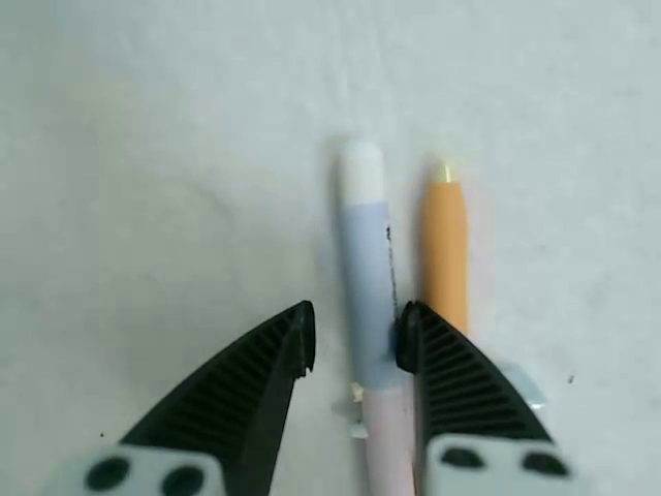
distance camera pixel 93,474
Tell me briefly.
Roughly 3 inches.
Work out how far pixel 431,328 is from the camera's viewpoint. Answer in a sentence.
Its depth is about 5 inches.
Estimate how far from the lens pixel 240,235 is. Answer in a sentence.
Pixel 240,235 sits about 5 inches away.
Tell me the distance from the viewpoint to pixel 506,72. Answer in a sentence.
The depth is 5 inches.
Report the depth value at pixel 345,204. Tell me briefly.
Somewhere near 5 inches.
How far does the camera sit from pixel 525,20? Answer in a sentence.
That's 5 inches.
